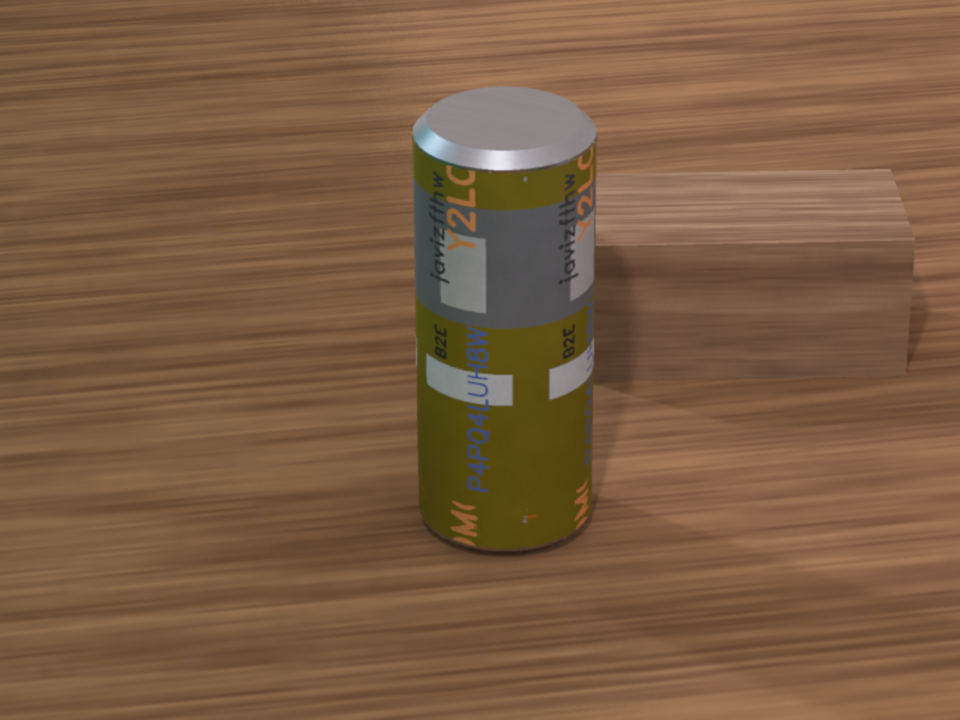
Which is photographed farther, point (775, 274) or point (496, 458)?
point (775, 274)

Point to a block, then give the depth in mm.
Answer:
(751,275), 989 mm

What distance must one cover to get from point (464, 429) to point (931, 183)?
317mm

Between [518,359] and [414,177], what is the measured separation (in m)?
0.061

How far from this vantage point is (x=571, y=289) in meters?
0.874

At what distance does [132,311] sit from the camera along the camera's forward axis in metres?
1.053

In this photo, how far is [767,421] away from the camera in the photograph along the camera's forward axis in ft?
3.225

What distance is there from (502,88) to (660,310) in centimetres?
13.6

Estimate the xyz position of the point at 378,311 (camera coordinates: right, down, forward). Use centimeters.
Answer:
(-3.5, -1.7, 105.2)

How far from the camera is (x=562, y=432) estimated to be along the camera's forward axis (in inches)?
35.22

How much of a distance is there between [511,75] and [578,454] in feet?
1.175

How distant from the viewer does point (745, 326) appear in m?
0.998

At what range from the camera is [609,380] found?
1.007 meters

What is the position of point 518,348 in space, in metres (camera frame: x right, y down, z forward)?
(0.011, -0.003, 0.874)

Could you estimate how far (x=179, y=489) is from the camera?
3.109 ft

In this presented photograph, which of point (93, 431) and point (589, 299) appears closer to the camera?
point (589, 299)

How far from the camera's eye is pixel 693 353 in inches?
39.47

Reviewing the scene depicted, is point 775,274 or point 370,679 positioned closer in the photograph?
point 370,679
